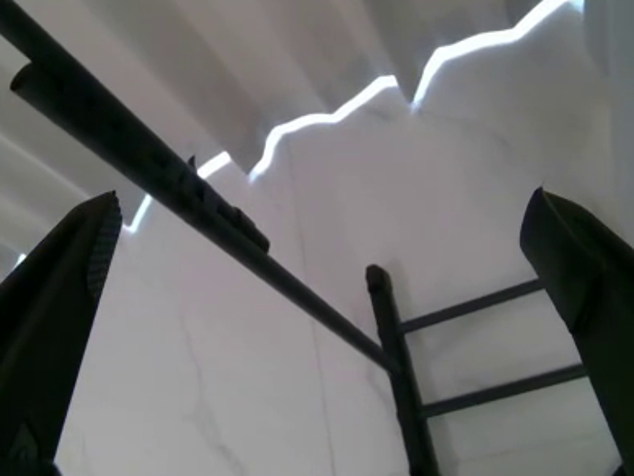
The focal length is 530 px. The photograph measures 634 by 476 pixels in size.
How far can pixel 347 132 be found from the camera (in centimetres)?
119.6

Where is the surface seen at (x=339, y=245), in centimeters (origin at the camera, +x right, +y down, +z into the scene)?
(4.3, 1.4, 107.7)

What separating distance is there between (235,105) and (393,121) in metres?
0.353

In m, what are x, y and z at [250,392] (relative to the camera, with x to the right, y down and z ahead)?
(-0.128, 0.291, 1.009)

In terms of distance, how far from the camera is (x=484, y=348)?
34.18 inches

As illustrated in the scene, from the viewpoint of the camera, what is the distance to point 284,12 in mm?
1031

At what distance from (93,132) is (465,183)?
0.774m

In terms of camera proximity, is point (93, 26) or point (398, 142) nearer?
point (93, 26)

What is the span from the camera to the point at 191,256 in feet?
4.072

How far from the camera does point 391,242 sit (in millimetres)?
1026

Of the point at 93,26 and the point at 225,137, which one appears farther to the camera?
the point at 225,137

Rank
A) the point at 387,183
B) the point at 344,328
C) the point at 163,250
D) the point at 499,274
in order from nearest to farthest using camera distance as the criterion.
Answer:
the point at 344,328
the point at 499,274
the point at 387,183
the point at 163,250

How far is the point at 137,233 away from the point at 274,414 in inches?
25.72

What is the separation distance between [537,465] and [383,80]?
79.2cm

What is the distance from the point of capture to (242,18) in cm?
102.9

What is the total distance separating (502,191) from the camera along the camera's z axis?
3.197 feet

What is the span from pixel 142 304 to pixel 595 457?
94.2 centimetres

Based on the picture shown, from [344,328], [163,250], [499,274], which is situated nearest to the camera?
[344,328]

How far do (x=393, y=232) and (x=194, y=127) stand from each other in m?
0.505

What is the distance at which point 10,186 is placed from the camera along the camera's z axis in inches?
48.91

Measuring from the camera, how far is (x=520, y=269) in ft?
2.961

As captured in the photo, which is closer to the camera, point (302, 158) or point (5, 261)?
point (302, 158)

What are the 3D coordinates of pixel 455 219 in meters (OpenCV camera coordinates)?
(0.250, -0.035, 0.991)
